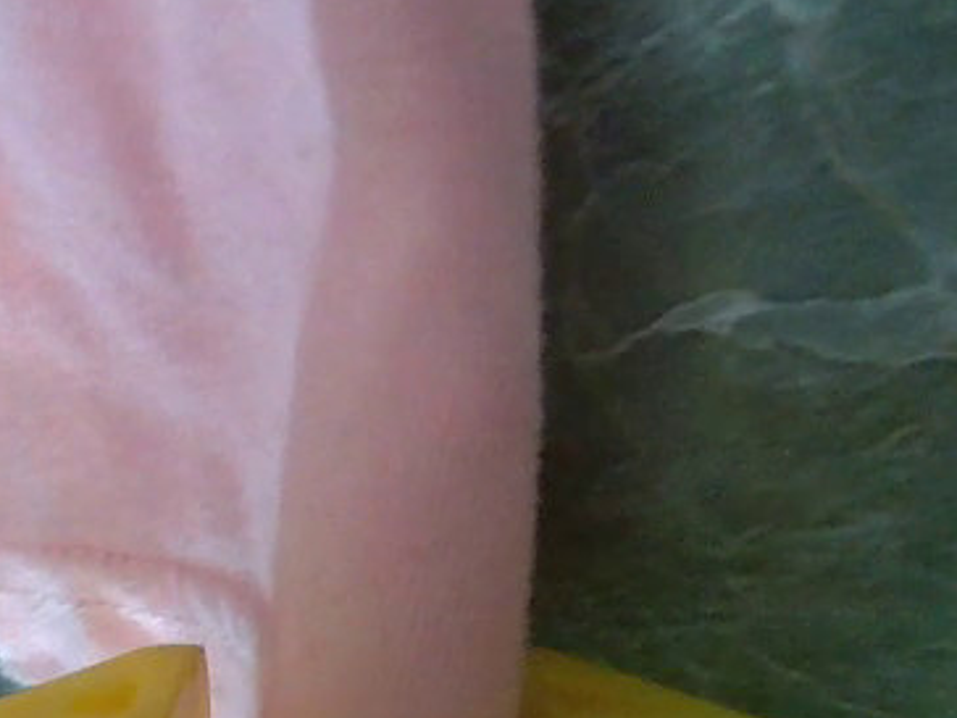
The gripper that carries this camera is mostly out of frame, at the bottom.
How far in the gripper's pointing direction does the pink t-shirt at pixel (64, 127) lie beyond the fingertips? 1.7 centimeters
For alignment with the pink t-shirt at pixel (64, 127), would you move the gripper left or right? left
